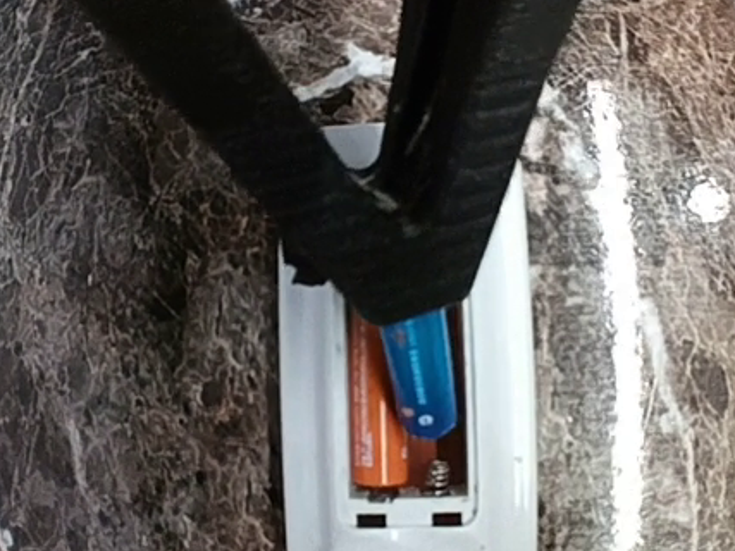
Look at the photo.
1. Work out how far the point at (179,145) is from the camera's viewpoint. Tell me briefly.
Maybe 137mm.
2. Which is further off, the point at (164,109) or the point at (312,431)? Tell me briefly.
Looks like the point at (164,109).
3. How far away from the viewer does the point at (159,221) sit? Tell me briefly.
About 135mm from the camera.
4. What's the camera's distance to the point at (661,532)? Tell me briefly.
Approximately 112mm.
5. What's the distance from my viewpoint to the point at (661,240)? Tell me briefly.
About 123mm.
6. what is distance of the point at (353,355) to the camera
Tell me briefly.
Looks like 105mm.
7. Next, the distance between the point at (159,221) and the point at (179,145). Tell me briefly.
About 19mm apart.
